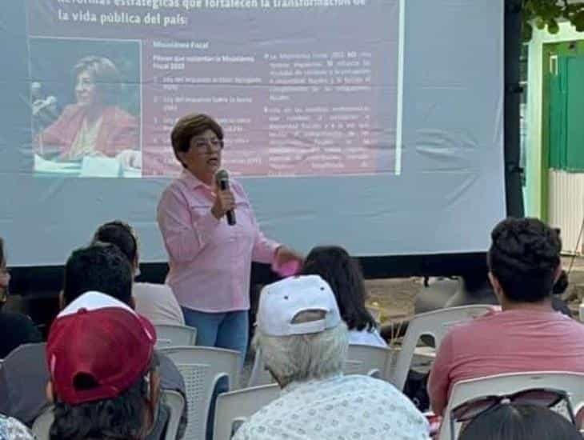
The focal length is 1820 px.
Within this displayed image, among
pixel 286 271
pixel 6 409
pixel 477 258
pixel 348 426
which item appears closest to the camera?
pixel 348 426

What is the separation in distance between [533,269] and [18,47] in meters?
5.22

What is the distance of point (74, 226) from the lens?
1016 centimetres

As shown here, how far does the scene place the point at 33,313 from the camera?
10717 mm

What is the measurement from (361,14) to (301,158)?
0.92m

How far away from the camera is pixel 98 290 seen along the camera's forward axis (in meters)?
4.93

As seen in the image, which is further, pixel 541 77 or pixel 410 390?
pixel 541 77

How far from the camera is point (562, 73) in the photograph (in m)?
19.6

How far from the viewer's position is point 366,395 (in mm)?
3567

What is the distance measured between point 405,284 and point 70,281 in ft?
40.2

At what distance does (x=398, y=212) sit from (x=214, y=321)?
3669mm

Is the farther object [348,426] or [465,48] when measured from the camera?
[465,48]

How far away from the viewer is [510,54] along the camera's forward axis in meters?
11.5

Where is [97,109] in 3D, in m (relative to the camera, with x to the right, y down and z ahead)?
(-1.08, -0.61, 10.06)

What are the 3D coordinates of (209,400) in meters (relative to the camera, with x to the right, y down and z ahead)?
(-0.27, 0.58, 5.84)

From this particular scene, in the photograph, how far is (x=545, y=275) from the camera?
5.13m

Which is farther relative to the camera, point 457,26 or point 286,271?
point 457,26

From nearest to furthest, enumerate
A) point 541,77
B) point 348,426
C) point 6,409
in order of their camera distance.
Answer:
point 348,426
point 6,409
point 541,77

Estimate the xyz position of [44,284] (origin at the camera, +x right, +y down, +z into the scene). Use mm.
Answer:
(-1401, 364, 10286)

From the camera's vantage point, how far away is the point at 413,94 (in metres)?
11.0

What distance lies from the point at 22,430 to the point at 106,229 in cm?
326

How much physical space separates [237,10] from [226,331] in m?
3.26

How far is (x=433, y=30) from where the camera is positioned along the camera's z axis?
36.1ft
